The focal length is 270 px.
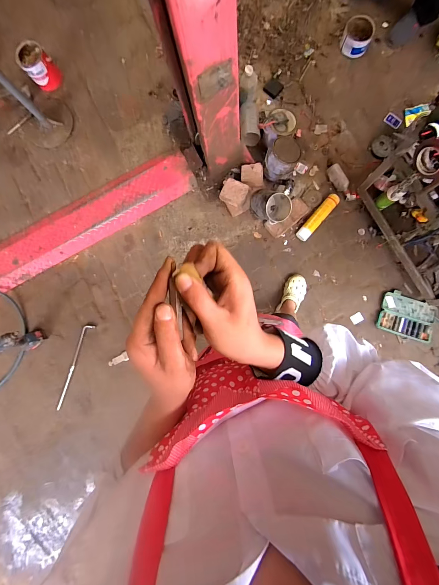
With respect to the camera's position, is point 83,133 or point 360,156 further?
point 83,133

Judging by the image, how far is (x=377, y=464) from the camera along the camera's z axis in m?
0.20

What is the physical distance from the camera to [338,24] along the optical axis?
1.46m

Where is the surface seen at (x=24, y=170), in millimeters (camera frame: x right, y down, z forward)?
(-1140, -715, 1651)

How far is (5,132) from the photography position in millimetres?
1641

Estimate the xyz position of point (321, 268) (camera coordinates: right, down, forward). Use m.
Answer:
(0.560, -0.127, 1.453)

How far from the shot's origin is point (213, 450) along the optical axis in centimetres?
26.8

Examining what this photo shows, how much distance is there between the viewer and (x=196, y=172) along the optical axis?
1.49 m

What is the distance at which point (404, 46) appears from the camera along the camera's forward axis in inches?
56.66

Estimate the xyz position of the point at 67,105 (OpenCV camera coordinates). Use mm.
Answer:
(-887, -1096, 1644)

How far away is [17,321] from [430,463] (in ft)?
6.20

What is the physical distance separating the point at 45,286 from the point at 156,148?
3.284 feet

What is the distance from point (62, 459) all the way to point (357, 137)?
2.38 metres

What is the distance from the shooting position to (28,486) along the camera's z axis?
4.915 ft

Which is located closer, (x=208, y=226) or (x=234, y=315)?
(x=234, y=315)

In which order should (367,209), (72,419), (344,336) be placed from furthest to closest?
(72,419) → (367,209) → (344,336)

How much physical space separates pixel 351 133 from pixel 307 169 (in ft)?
0.98

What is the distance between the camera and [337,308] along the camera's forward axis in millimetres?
1442

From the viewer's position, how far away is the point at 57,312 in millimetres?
1542

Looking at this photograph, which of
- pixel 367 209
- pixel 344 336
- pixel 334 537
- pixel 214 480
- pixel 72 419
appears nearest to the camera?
pixel 334 537

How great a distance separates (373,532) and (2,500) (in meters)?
2.08

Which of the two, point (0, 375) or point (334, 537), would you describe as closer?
point (334, 537)

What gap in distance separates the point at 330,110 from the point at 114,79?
1240 mm
